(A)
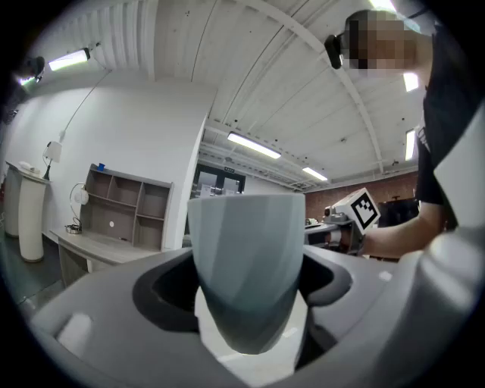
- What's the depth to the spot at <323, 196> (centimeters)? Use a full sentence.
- Measured from the camera, the spot at <323, 196> is 426 centimetres away.
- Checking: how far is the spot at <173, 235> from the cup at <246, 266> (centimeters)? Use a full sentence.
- The spot at <173, 235> and the cup at <246, 266> sit about 115 centimetres from each other.
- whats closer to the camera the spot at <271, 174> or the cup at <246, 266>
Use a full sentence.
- Checking the spot at <271, 174> against the cup at <246, 266>, the one with less depth is the cup at <246, 266>.
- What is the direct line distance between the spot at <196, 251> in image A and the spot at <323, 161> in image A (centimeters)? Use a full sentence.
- The spot at <196, 251> in image A and the spot at <323, 161> in image A sit about 379 centimetres from each other.
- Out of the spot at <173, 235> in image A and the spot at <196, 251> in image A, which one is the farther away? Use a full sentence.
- Between the spot at <173, 235> in image A and the spot at <196, 251> in image A, the greater distance from the camera belongs to the spot at <173, 235> in image A.
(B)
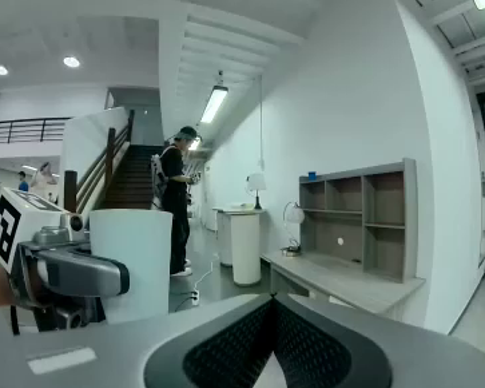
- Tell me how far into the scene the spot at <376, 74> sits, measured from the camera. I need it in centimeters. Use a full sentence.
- The distance from the camera to the spot at <376, 74> is 96 centimetres.
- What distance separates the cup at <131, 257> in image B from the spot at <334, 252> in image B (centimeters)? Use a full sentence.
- The segment joining the cup at <131, 257> in image B and the spot at <334, 252> in image B has a length of 143 centimetres.
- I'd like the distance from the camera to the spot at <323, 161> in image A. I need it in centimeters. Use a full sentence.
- From the lens, the spot at <323, 161> in image A is about 289 centimetres away.
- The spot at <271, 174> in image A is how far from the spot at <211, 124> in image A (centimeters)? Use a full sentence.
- The 3D distance between the spot at <211, 124> in image A and the spot at <271, 174> in image A comes to 287 centimetres.
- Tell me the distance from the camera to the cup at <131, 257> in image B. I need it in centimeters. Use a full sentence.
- By my estimate, the cup at <131, 257> in image B is 17 centimetres from the camera.
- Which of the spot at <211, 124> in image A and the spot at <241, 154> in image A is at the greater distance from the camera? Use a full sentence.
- Of the spot at <211, 124> in image A and the spot at <241, 154> in image A, the one farther from the camera is the spot at <241, 154> in image A.
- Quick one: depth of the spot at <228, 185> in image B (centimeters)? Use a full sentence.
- Looking through the camera, the spot at <228, 185> in image B is about 380 centimetres away.
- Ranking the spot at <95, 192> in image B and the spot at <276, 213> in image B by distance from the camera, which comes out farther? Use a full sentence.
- Of the spot at <95, 192> in image B and the spot at <276, 213> in image B, the one sitting further away is the spot at <95, 192> in image B.
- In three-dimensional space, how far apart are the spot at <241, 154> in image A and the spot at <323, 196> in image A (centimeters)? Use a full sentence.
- The estimated distance from the spot at <323, 196> in image A to the spot at <241, 154> in image A is 383 centimetres.
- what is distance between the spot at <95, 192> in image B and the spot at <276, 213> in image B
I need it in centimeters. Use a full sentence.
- The 3D distance between the spot at <95, 192> in image B and the spot at <276, 213> in image B comes to 362 centimetres.
